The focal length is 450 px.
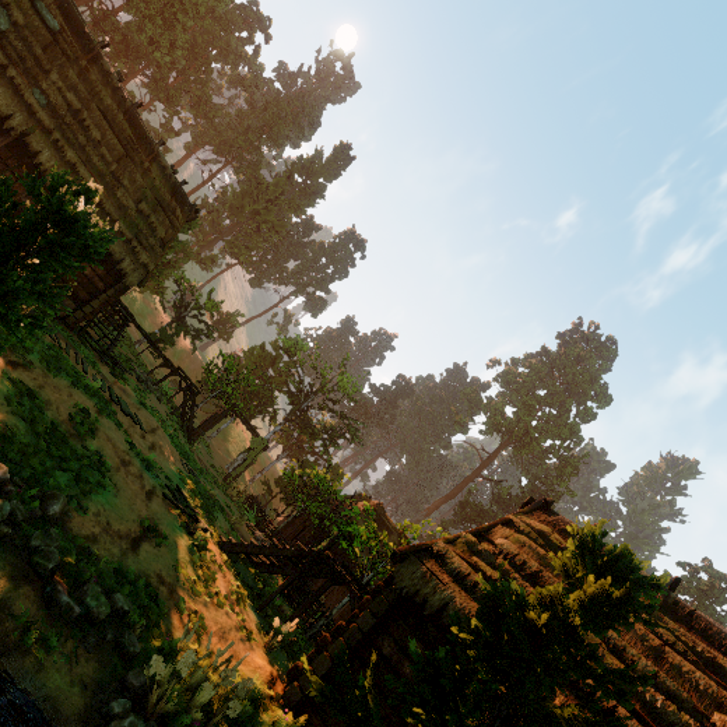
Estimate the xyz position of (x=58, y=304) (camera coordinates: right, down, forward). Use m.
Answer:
(-3.60, -0.70, 5.00)

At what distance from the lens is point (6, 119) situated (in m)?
13.5

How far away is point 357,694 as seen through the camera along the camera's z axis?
6.00 metres

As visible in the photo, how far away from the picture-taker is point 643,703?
789cm

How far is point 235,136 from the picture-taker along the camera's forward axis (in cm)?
5103

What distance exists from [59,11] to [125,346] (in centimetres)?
1667

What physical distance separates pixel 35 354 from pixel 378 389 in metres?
59.0

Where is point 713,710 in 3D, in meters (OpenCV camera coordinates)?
(6.03, 6.02, 8.29)

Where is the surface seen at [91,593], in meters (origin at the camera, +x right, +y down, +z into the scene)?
(-3.97, 3.35, 6.24)

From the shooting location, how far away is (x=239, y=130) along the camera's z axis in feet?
167

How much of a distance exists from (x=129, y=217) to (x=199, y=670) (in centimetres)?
1684

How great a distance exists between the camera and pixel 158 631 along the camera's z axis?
285 inches

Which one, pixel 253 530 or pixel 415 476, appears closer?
pixel 253 530

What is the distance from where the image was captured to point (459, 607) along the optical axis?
8.45 m

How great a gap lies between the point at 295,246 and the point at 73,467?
57139mm

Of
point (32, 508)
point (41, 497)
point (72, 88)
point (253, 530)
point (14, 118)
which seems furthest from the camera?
point (253, 530)

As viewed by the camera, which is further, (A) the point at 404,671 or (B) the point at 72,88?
(B) the point at 72,88

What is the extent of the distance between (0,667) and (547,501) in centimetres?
1276

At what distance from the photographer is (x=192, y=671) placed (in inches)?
285

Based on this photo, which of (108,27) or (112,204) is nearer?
(112,204)

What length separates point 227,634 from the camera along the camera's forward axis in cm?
890

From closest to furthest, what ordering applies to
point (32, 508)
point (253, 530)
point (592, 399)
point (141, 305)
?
point (32, 508) → point (253, 530) → point (141, 305) → point (592, 399)

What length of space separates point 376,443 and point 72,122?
224 feet
